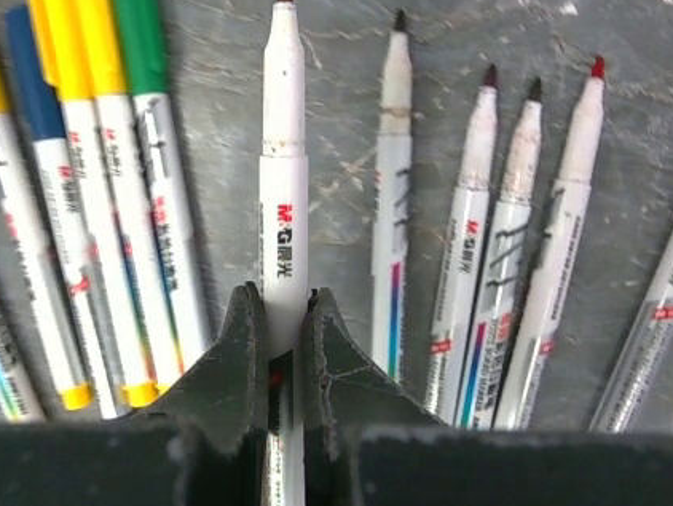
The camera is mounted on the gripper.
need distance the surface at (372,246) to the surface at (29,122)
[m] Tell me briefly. roughly 0.114 m
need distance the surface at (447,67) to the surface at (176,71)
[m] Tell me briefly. roughly 0.083 m
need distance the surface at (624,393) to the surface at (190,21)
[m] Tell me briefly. roughly 0.170 m
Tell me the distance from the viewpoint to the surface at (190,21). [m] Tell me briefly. Roughly 0.188 m from the viewpoint.
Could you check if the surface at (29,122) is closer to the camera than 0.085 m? no
